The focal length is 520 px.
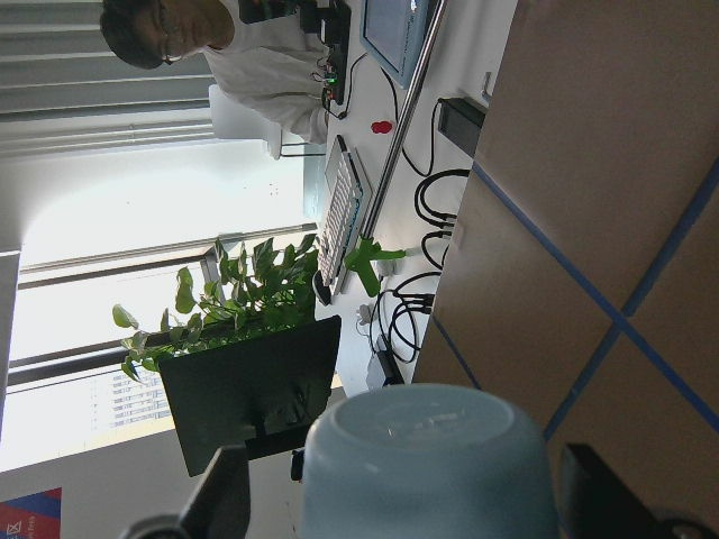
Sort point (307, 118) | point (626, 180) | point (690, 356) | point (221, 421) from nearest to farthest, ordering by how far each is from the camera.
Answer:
1. point (690, 356)
2. point (626, 180)
3. point (221, 421)
4. point (307, 118)

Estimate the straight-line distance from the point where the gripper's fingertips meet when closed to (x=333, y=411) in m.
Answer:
0.043

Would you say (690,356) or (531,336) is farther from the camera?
(531,336)

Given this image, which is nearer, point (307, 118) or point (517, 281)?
point (517, 281)

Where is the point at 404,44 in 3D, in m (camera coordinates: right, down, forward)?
(0.063, -0.328, 0.761)

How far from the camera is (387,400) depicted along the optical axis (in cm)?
13.7

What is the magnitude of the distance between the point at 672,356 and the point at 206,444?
0.926 m

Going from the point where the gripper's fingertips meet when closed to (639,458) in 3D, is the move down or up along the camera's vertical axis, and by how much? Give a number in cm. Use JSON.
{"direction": "down", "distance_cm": 9.5}

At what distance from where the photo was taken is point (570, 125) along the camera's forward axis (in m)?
0.430

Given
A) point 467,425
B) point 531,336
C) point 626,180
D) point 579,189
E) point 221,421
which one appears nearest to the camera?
point 467,425

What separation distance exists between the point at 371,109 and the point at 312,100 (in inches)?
22.25

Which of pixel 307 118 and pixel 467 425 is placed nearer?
pixel 467 425

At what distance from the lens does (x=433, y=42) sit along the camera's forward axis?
0.660 metres

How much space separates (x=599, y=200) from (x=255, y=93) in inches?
48.75

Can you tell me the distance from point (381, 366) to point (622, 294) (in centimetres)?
74.4

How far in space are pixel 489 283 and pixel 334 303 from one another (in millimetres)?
921

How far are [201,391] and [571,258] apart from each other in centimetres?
69.9

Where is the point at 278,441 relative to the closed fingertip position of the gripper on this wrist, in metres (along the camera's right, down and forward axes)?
(-0.180, 0.289, 0.891)

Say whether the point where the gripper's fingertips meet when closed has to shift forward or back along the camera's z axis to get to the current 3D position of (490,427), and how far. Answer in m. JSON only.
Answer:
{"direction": "back", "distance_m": 0.039}

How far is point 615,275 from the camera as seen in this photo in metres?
0.413

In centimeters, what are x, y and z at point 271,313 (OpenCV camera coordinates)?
(-50.9, 24.9, 293.5)

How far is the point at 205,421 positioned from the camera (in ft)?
3.287

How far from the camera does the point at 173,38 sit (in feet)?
4.061

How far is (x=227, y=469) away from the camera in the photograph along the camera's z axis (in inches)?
5.17

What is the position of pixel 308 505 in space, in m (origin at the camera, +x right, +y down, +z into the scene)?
(-0.013, 0.057, 0.127)

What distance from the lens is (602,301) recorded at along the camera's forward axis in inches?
16.96

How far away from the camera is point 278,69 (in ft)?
4.623
